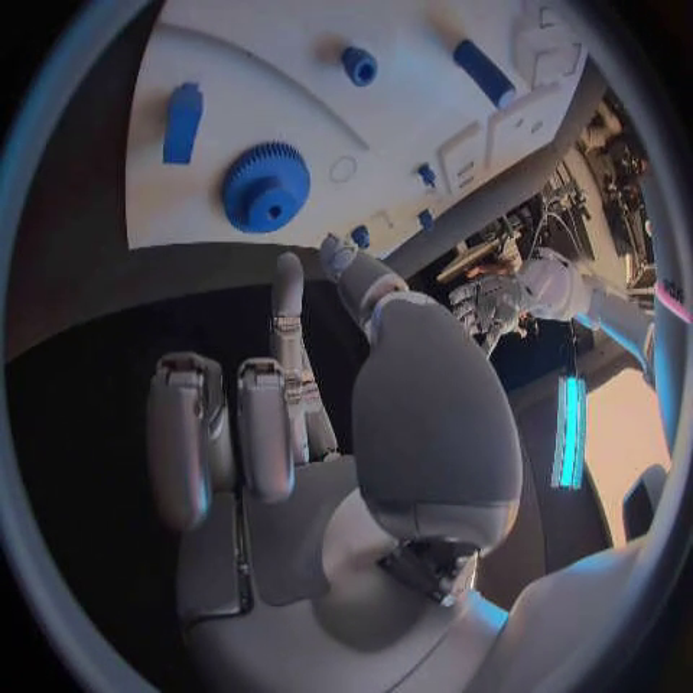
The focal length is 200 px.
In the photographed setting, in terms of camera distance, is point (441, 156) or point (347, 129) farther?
point (441, 156)

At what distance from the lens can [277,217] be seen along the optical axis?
11.6 centimetres

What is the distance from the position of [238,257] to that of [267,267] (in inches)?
1.73

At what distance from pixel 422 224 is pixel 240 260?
0.255 metres

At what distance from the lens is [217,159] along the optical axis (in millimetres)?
74

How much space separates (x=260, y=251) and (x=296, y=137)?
0.115 metres

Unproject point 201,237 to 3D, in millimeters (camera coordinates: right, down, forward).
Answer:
(-104, -65, 114)

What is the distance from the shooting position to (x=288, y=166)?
9.4 centimetres

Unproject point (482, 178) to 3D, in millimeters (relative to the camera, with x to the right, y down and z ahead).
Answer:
(215, -205, 206)

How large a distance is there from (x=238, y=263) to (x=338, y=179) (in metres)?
0.121

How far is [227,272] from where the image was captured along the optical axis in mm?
179

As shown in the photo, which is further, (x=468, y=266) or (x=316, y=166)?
(x=468, y=266)

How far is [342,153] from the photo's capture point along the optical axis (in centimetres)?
11.6

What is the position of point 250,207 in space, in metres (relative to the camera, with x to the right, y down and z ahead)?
(-0.054, -0.066, 0.096)

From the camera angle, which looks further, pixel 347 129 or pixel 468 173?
pixel 468 173

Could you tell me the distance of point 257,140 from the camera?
0.259 feet

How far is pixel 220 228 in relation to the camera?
0.390 feet

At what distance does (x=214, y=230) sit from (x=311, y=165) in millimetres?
80

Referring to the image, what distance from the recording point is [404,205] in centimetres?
22.2

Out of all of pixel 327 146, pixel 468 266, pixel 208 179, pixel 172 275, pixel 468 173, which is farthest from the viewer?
pixel 468 266

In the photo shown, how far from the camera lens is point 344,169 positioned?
0.131 metres

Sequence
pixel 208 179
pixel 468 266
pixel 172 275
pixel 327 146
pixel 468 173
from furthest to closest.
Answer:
pixel 468 266 > pixel 468 173 > pixel 172 275 > pixel 327 146 > pixel 208 179

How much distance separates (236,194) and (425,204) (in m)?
0.251
